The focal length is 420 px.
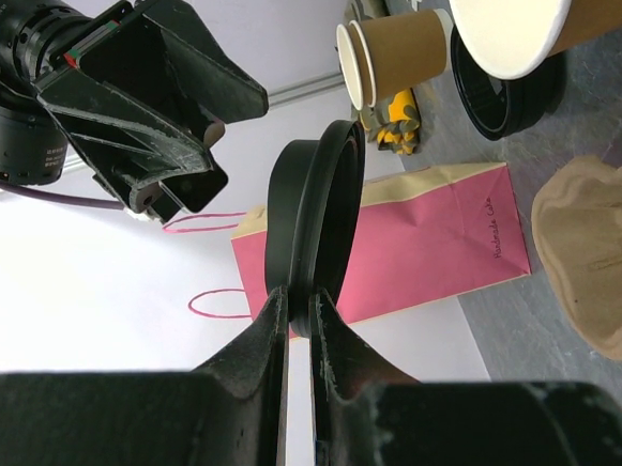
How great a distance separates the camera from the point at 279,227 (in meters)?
0.14

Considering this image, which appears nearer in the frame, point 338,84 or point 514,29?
point 514,29

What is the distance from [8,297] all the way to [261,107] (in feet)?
2.95

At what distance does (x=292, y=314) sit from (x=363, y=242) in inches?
11.11

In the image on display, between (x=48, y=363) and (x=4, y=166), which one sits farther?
(x=48, y=363)

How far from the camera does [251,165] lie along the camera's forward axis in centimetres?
90.1

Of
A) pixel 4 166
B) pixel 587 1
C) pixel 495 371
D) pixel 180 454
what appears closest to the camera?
pixel 180 454

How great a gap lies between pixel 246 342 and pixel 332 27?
2.817 feet

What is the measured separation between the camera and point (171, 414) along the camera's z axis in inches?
1.22

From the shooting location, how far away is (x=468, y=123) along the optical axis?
0.44m

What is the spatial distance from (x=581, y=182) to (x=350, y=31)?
0.28m

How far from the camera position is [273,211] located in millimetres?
146

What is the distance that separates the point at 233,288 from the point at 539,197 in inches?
24.04

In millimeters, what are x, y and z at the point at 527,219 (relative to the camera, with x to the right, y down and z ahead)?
(194, -12, 376)

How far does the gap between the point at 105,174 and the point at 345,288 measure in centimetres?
23.5

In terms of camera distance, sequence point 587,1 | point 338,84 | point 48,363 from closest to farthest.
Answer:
point 587,1, point 48,363, point 338,84

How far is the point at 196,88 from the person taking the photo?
21.3 cm

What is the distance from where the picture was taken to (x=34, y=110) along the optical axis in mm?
266

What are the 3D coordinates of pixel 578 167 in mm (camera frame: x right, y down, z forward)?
(134, -33, 210)

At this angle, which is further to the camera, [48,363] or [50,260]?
[50,260]

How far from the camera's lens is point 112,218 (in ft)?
2.87

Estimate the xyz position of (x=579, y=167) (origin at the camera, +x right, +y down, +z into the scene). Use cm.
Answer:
(13.4, -3.3, 20.9)

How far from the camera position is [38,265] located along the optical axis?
2.799ft
